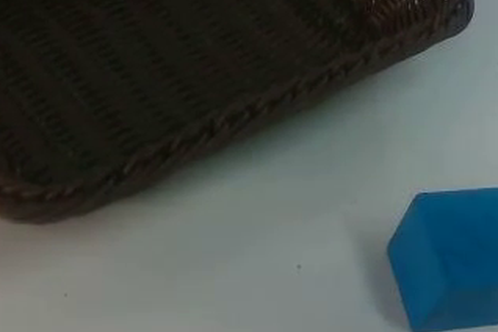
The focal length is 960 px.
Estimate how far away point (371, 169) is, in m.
0.513
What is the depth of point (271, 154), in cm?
50.5
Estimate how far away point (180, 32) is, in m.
0.526
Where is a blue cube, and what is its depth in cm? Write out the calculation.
Position in the image: (467, 263)
Endpoints: (458, 192), (473, 326)
Apparent size = √((473 − 458)² + (326 − 192)²) = 135 px
Real size ≈ 6.5 cm
Depth = focal length × real size ÷ apparent size = 960 × 6.5 ÷ 135 = 46.2 cm
